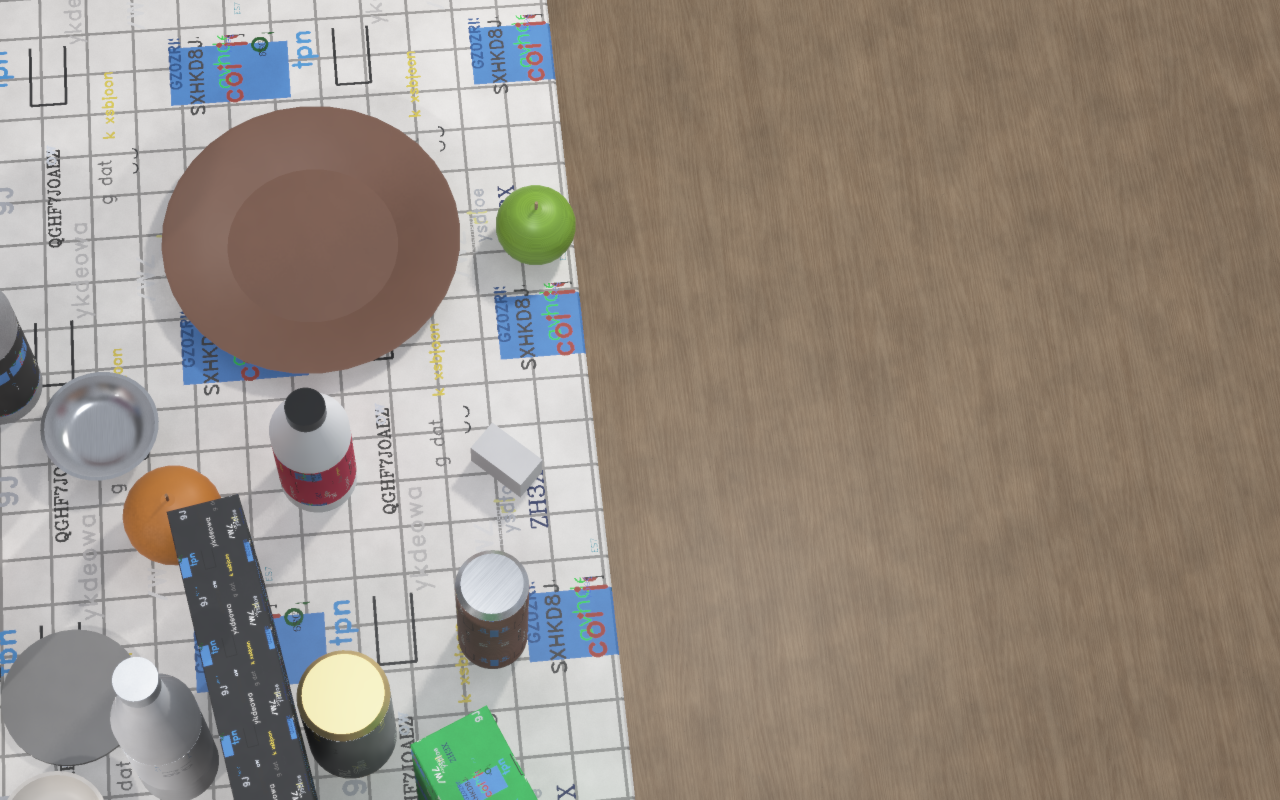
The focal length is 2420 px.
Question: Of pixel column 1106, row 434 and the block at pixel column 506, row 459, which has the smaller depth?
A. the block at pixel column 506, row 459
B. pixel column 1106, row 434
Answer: A

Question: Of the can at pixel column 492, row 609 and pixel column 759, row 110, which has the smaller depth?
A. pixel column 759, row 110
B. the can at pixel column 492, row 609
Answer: B

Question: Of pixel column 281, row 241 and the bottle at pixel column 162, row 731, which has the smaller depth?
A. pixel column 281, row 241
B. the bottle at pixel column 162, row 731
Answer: B

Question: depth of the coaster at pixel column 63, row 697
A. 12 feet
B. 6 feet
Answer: B

